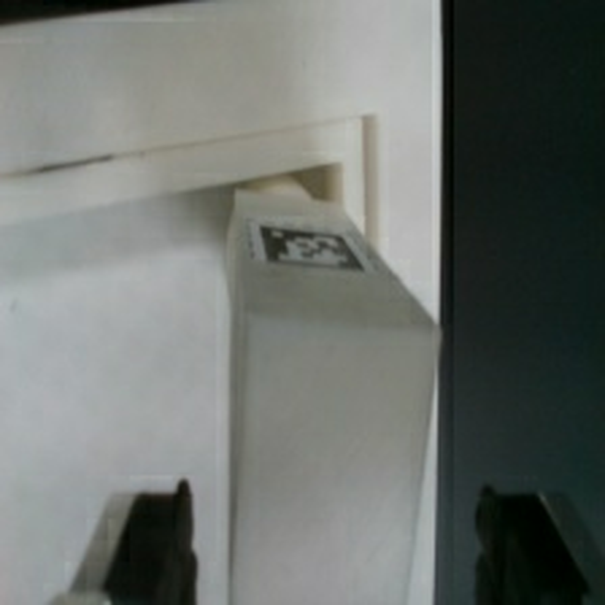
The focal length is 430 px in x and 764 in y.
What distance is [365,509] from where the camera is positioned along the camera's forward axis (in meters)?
0.069

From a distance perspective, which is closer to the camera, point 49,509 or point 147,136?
point 147,136

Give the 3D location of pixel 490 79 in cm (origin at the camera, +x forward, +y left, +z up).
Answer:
(15.6, -6.7, 4.5)

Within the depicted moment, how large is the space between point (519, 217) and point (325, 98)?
0.305 feet

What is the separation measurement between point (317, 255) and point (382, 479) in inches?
1.17

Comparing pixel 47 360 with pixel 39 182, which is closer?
pixel 39 182

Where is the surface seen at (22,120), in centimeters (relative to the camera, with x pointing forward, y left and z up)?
(10.5, 7.0, 2.5)

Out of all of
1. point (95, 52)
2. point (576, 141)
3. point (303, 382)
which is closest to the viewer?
point (303, 382)

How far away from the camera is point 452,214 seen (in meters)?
0.162

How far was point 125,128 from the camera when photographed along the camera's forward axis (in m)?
0.110

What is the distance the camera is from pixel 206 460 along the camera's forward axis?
15.9 centimetres

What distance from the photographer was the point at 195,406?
154mm

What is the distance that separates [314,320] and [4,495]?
0.139m

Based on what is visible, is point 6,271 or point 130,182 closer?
point 130,182

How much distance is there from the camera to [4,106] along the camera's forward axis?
103 mm

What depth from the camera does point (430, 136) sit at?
126 mm

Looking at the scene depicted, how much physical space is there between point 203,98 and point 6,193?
5.1cm

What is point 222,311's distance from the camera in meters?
0.151

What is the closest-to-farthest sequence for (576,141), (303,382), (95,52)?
(303,382)
(95,52)
(576,141)

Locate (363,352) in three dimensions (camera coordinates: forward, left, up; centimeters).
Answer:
(6.4, -0.8, -0.5)

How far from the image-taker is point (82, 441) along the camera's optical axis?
0.149 metres

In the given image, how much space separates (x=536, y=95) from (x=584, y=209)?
0.037 meters
